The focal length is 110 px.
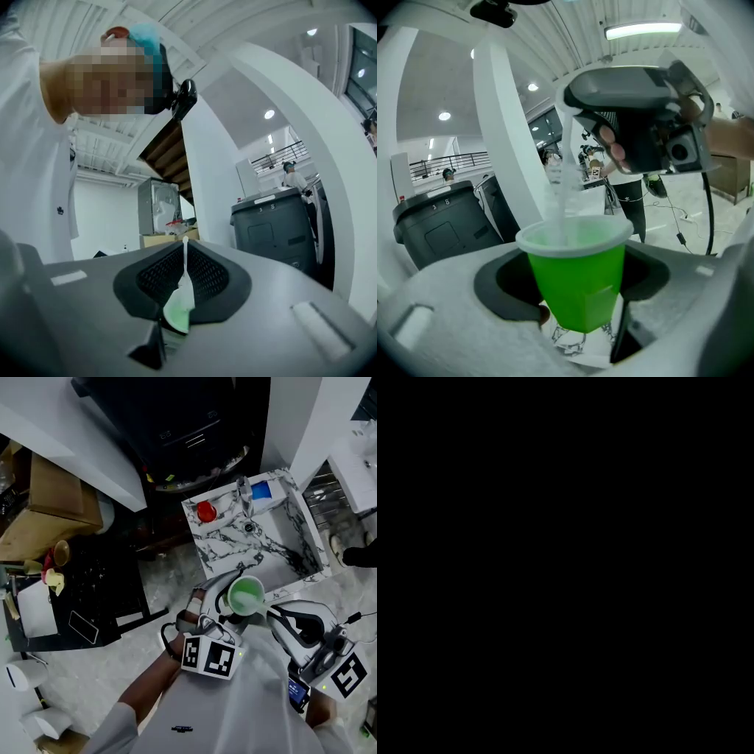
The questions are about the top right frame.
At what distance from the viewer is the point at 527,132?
2.152ft

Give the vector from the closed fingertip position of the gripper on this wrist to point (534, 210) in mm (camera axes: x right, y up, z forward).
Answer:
(-189, -73, 500)

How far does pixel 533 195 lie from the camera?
59.3 cm

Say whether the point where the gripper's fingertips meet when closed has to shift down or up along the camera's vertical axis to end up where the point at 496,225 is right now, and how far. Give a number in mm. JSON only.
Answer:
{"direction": "down", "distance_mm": 321}

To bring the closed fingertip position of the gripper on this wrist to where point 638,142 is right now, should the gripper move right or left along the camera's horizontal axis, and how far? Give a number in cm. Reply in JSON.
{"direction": "right", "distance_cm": 5.4}

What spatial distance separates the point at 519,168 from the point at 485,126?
1.268 feet

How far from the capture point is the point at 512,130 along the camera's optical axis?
21.51 inches

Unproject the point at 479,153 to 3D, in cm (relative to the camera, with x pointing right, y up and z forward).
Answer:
(-383.4, 153.0, 423.5)

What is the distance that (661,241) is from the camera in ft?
3.785

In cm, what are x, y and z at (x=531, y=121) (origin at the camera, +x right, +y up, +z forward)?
(-164.3, 313.6, 467.3)

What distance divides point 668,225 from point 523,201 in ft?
6.669

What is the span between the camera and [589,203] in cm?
104.6

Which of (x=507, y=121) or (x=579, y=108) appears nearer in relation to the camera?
(x=579, y=108)

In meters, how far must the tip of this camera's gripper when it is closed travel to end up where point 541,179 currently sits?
0.609

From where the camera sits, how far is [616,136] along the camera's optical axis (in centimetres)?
9.2

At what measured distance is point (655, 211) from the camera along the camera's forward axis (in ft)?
5.604

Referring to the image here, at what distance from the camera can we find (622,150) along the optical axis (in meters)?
0.094

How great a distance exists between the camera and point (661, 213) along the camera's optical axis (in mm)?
1578

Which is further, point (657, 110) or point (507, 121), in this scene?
point (507, 121)

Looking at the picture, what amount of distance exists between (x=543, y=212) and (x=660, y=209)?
2.223 meters

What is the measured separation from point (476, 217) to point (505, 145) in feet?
1.542

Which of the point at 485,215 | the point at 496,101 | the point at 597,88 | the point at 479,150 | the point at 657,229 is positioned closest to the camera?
the point at 597,88

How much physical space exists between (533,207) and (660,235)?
1.786 metres

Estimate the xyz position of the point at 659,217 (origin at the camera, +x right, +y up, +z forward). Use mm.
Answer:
(1635, -522, 1538)

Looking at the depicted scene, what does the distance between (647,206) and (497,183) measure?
2560 mm

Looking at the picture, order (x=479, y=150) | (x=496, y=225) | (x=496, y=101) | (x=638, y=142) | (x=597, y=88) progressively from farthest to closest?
(x=479, y=150)
(x=496, y=225)
(x=496, y=101)
(x=638, y=142)
(x=597, y=88)

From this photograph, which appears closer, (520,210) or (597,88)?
(597,88)
